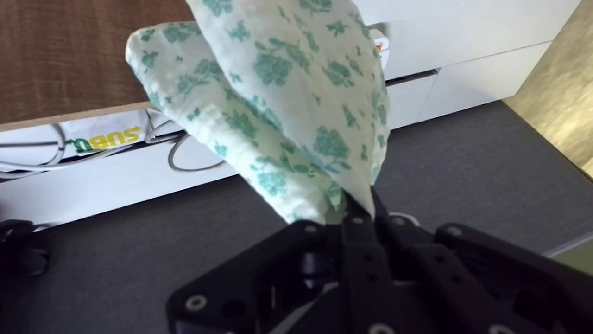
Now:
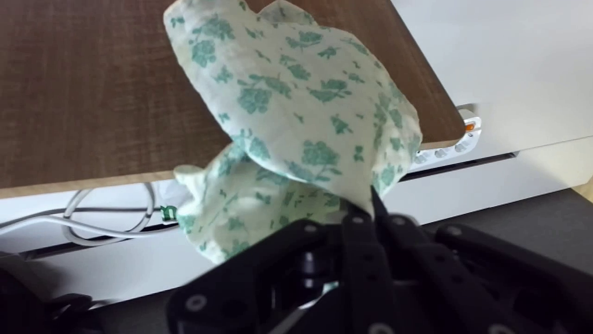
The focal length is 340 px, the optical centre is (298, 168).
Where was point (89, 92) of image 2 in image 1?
out of view
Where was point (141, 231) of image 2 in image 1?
[58, 163]
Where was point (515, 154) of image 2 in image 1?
[437, 70]
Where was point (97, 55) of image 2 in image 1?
out of view
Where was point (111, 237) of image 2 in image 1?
[27, 171]
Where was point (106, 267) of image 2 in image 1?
[36, 196]
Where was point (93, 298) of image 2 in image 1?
[34, 223]
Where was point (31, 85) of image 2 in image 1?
out of view
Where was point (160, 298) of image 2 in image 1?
[99, 220]
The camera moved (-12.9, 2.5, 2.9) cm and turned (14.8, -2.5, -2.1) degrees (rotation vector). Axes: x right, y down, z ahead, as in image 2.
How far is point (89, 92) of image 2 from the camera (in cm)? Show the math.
Match in image 1: out of view, so can't triangulate
Estimated depth ≈ 21.5 cm
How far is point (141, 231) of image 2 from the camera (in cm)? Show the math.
Match in image 1: (58, 163)
Lens distortion: small
Corrected for the turn = (58, 163) rotated by (-14.8, 2.5, 2.1) degrees = (72, 243)
Parallax in x = 72 - 141 = -69 px
Pixels from centre = 72 - 298 = -226 px
Depth = (focal length · move right - pixels from centre · move ahead) / parallax = (340 · (-12.9) - (-226) · 2.9) / (-69) = (-4386 - (-655.4)) / (-69) = -3730.6 / (-69) = 54.1 cm
